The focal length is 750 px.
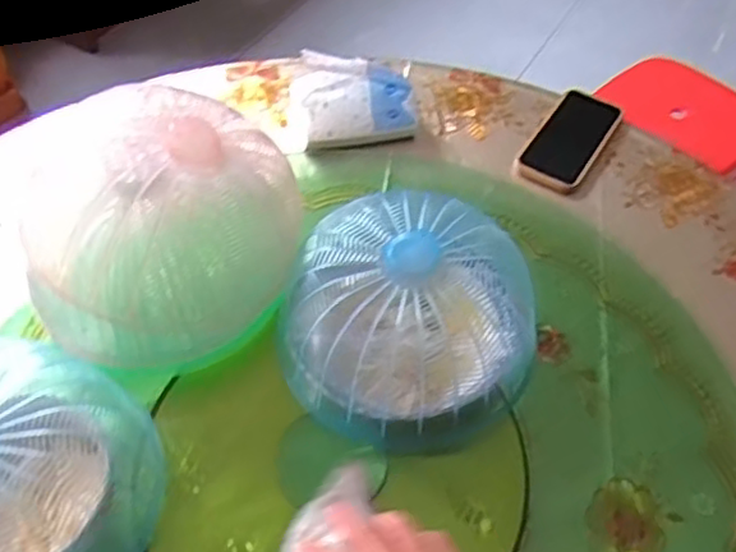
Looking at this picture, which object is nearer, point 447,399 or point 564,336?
point 447,399

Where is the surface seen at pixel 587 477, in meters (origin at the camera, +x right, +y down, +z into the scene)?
(0.192, 0.177, 0.656)

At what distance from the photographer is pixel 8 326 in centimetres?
74.5

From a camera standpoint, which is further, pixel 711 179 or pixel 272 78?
pixel 272 78

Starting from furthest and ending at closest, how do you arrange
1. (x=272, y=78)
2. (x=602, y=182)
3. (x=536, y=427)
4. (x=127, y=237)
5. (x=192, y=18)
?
(x=192, y=18)
(x=272, y=78)
(x=602, y=182)
(x=536, y=427)
(x=127, y=237)

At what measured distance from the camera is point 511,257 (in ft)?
2.21

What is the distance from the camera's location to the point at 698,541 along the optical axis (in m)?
0.63

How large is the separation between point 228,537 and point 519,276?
1.102 feet

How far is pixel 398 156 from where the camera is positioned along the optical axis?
0.90 m

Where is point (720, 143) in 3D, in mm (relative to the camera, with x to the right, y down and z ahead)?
(631, -237, 1338)

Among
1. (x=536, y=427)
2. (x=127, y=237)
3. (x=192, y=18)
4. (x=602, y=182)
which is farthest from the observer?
(x=192, y=18)

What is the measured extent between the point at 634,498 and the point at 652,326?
0.612ft

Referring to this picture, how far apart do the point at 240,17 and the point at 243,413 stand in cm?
237.1

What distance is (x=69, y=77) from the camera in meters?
2.03

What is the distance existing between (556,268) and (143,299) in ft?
1.41

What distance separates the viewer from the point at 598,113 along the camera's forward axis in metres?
0.93

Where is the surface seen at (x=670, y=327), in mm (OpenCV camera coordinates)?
(304, 52, 751)

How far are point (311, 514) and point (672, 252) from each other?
1.588 ft

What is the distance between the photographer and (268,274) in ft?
2.20

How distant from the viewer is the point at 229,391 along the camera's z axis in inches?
27.82

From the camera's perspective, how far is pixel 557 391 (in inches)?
27.89

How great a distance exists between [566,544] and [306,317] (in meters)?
0.29
